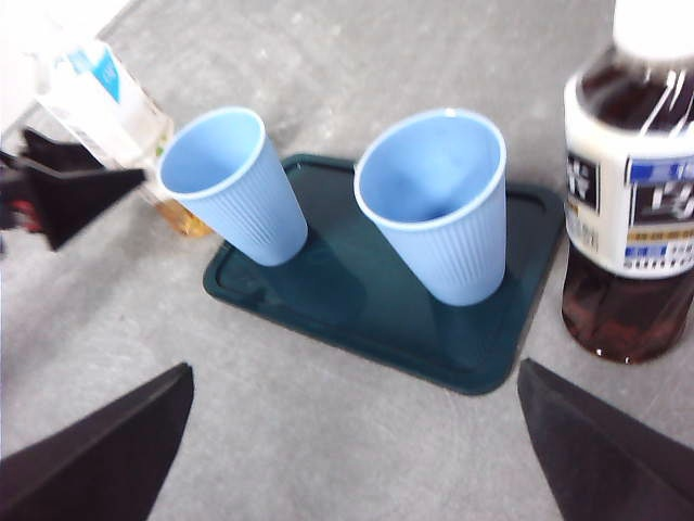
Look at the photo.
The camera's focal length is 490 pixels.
The fingertips would come level with the tray at (325, 293) after a forward move of 24.0cm.
The fingertips would come level with the dark bottle at (629, 206) after a forward move of 6.3cm.
Looking through the wrist camera, the vertical separation between the gripper's forward line and the dark bottle at (629, 206) is 2.7cm up.
The lateral move that lines the hand up with the dark bottle at (629, 206) is 9.5cm right.
Measured against the claw, the tray at (325, 293) lies left.
